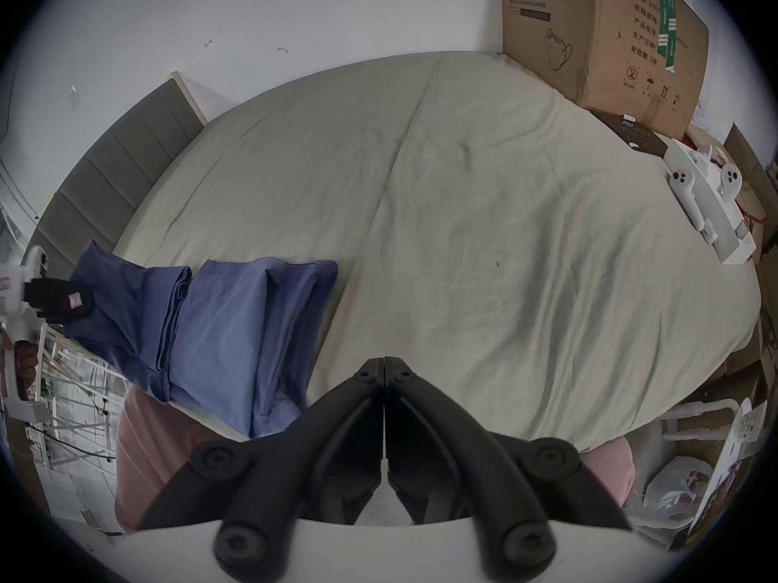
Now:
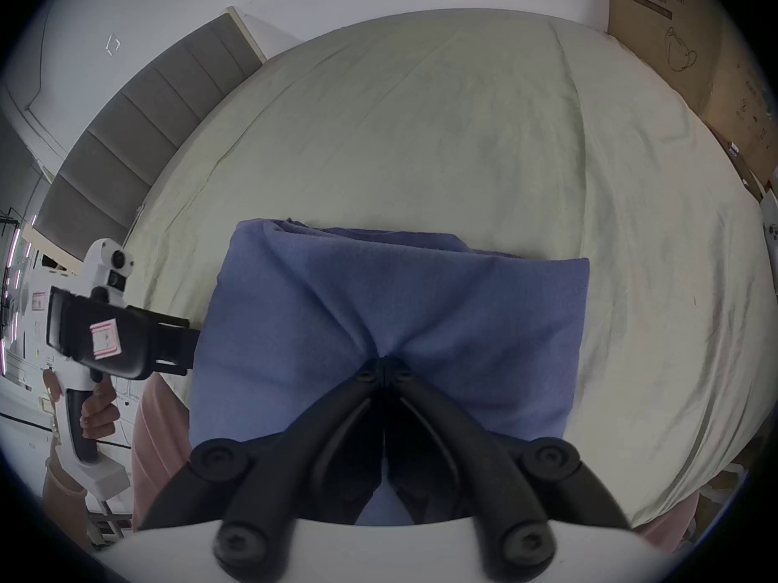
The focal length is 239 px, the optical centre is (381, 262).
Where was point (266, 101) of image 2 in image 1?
[204, 170]
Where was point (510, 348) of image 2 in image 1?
[309, 309]
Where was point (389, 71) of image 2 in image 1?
[284, 143]
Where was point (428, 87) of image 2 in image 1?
[303, 156]
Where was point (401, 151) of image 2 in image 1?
[275, 210]
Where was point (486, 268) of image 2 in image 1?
[296, 270]
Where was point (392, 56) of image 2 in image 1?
[291, 126]
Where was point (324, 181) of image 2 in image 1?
[234, 235]
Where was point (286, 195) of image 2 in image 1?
[214, 246]
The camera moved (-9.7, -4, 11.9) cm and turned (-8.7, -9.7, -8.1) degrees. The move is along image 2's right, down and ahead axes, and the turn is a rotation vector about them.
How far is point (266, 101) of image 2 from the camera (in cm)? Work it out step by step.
In image 1: (204, 170)
Lens distortion: too large to triangulate
Depth by eye ≈ 37.7 cm
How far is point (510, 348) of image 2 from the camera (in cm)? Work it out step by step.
In image 1: (309, 309)
Lens distortion: too large to triangulate
Depth by eye ≈ 10.3 cm
